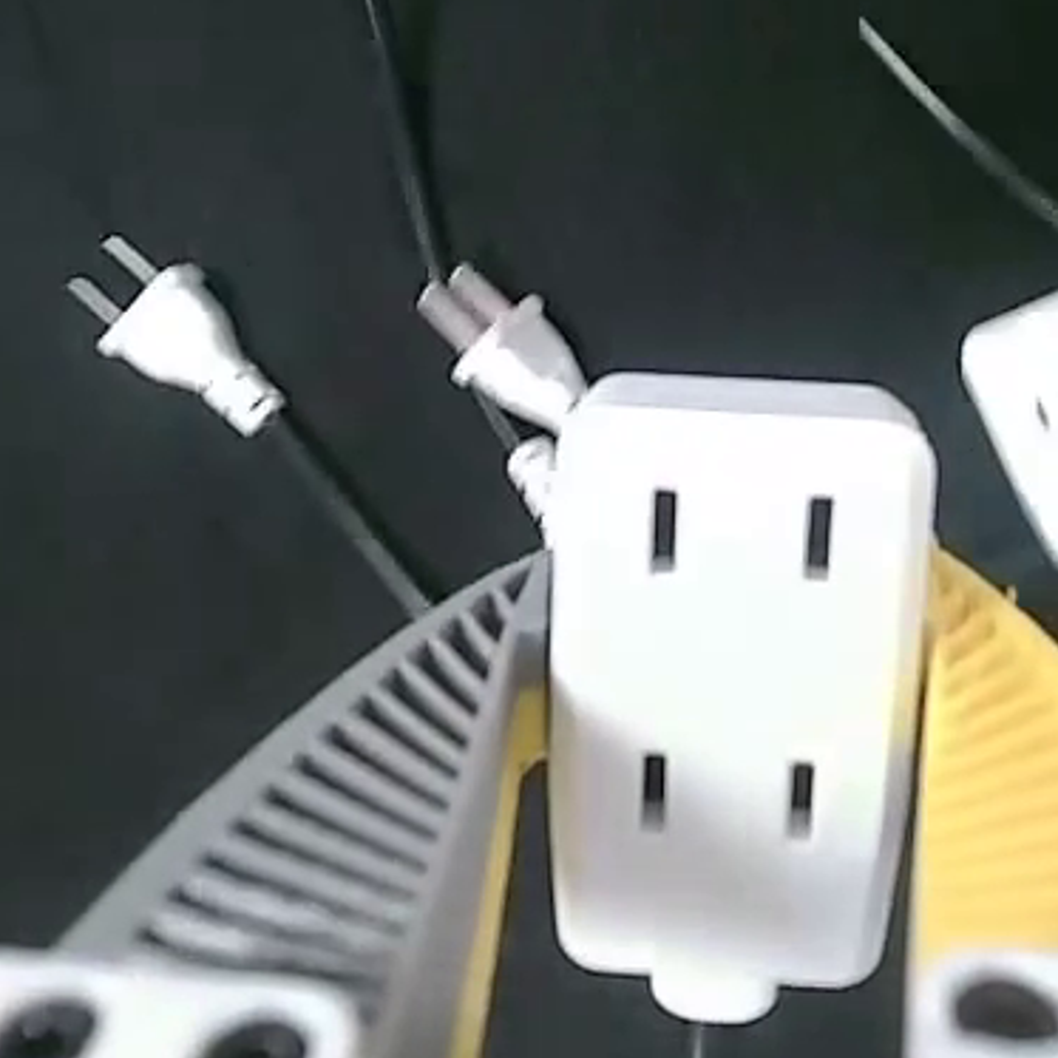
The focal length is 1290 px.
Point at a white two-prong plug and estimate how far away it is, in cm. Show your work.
Pixel: (174, 333)
Endpoints: (156, 378), (207, 289)
Apparent size = sqrt((207 - 156)**2 + (378 - 289)**2) = 103 px
Actual size ~ 2.3 cm
Distance from the camera = focal length * actual size / apparent size = 1290 * 2.3 / 103 = 28.8 cm
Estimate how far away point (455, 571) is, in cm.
28.6
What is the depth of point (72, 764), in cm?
29.9
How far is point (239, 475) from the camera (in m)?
0.293
